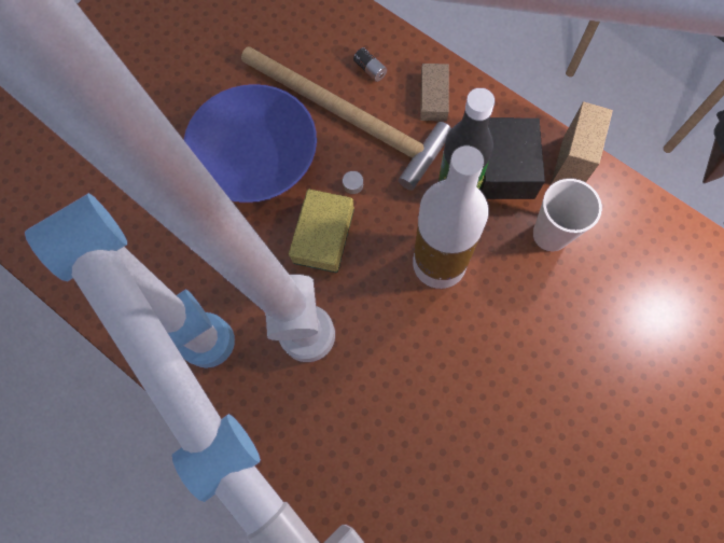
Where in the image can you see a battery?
[370,64]

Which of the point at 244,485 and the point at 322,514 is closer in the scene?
the point at 244,485

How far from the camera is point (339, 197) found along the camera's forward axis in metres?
0.819

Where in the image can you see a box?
[514,159]

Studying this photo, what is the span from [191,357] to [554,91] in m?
1.475

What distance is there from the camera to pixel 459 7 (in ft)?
6.236

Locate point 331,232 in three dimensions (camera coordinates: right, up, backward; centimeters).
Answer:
(-4.1, 5.4, -80.4)

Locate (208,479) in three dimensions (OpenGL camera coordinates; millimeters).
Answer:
(-131, -178, -512)

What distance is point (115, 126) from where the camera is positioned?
262mm

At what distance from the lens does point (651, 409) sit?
75.1 centimetres

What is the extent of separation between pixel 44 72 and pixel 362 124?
2.225ft

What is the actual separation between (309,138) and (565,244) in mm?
390

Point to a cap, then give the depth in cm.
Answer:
(352, 182), 85.0 cm

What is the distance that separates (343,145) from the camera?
88.6 centimetres

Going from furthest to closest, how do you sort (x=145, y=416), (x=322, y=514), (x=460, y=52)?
(x=460, y=52), (x=145, y=416), (x=322, y=514)

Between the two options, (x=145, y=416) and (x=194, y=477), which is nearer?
(x=194, y=477)

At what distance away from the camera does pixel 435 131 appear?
858 mm

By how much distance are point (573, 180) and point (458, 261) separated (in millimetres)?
192

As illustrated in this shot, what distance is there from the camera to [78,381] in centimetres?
158.6

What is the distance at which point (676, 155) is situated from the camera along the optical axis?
171.1 centimetres
